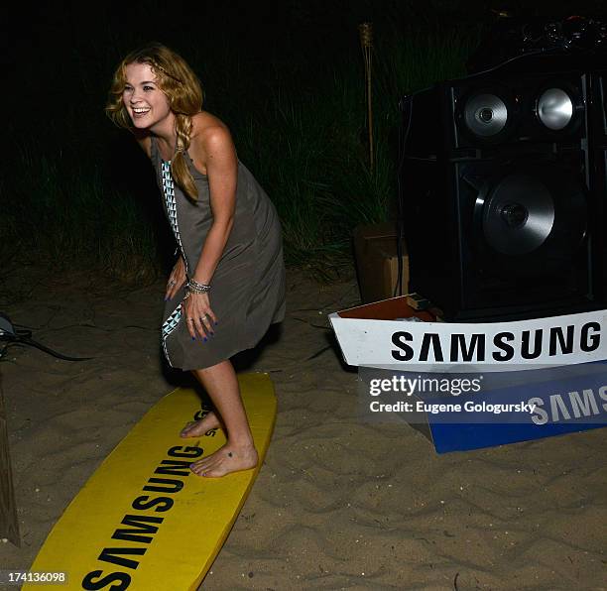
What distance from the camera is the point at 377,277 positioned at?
3582 mm

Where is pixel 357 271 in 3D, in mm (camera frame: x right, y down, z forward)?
(290, -131, 3973)

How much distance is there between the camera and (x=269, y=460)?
263 centimetres

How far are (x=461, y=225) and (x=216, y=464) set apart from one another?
1201 mm

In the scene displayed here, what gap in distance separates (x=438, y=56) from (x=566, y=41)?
7.62ft

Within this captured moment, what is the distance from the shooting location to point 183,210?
7.33 ft

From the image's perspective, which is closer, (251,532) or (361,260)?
(251,532)

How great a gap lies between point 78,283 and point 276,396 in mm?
2410

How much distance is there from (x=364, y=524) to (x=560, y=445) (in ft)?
2.68

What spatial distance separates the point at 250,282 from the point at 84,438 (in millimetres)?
1045

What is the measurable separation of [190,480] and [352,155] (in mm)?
2943

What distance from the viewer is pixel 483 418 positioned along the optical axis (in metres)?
2.75

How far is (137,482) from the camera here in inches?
96.3

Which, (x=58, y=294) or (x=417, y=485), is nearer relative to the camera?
(x=417, y=485)

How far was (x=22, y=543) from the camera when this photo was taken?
88.1 inches

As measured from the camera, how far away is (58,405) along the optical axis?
3.14 meters

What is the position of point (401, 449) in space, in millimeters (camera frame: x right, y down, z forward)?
(348, 550, 2639)

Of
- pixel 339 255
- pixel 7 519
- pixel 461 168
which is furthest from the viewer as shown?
pixel 339 255

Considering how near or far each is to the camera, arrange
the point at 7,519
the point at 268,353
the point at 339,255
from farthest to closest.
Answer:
the point at 339,255 → the point at 268,353 → the point at 7,519

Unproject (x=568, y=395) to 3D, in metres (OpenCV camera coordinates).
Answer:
(1.01, 0.38, 2.81)

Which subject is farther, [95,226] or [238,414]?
[95,226]

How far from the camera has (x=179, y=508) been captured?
229 centimetres

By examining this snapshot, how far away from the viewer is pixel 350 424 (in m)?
2.84
